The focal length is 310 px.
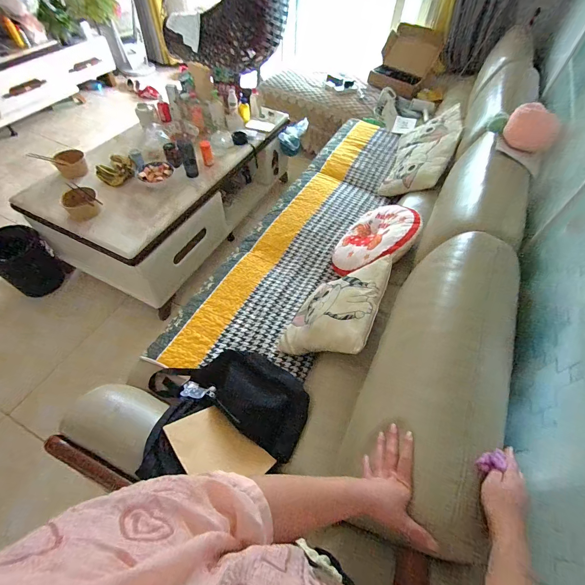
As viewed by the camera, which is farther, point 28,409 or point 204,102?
point 204,102

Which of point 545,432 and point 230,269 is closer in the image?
point 545,432

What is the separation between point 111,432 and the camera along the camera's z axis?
0.772 meters

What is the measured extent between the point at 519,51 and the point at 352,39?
105.2 centimetres

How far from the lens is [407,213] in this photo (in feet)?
3.674

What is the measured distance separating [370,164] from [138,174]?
109.9 cm

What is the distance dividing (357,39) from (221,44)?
92.1cm

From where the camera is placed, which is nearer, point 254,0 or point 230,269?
point 230,269

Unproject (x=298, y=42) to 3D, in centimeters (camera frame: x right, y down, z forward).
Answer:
(4.1, -184.3, 227.4)

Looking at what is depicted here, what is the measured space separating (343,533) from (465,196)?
0.912 meters

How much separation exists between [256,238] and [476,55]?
161.2cm

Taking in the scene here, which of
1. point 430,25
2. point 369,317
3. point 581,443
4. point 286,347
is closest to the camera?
point 581,443

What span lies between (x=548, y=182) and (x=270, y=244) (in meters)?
0.928

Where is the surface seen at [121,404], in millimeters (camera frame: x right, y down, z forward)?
(-453, 297, 817)

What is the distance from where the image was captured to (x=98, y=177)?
52.05 inches

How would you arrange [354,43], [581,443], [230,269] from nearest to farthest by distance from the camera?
[581,443] → [230,269] → [354,43]

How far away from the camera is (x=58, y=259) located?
1.525 m

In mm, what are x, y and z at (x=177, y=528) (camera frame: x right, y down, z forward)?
(-91, 186, 244)

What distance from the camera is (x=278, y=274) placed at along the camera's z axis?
123.6cm

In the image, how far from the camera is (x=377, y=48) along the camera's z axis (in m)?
2.002

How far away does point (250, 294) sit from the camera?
116.4cm

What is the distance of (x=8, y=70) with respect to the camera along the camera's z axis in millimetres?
1941

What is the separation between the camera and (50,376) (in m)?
1.341
